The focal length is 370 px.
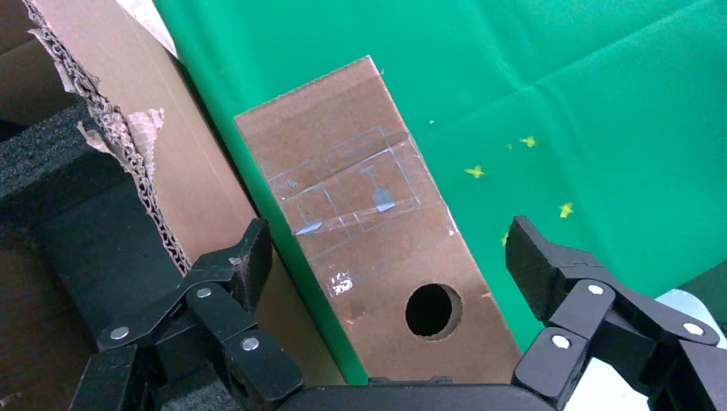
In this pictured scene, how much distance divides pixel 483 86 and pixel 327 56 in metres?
0.157

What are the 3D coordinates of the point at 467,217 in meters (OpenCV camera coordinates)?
(0.105, 0.007, 0.380)

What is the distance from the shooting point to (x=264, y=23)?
0.347 meters

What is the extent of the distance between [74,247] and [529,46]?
19.02 inches

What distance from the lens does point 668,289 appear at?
40.4 centimetres

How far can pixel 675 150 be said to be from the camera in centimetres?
39.7

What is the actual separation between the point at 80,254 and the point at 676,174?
2.007 feet

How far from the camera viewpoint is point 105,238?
13.73 inches

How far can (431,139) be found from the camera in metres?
0.371

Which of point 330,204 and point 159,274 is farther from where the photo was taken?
point 159,274

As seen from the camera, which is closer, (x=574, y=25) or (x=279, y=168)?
(x=279, y=168)

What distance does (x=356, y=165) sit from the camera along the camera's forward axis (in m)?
0.150

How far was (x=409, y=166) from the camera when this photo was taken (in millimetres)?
149

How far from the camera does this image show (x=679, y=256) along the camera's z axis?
0.404 metres

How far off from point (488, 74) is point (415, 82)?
0.075m

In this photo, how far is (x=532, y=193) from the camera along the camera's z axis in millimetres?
385

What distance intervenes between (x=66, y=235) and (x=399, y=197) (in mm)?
353

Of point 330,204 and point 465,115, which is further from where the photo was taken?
point 465,115

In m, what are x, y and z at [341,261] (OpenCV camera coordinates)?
(-0.009, 0.021, 0.149)

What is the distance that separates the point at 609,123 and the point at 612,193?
0.240 ft

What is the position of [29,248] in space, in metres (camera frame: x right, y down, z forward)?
(-0.309, 0.036, 0.341)
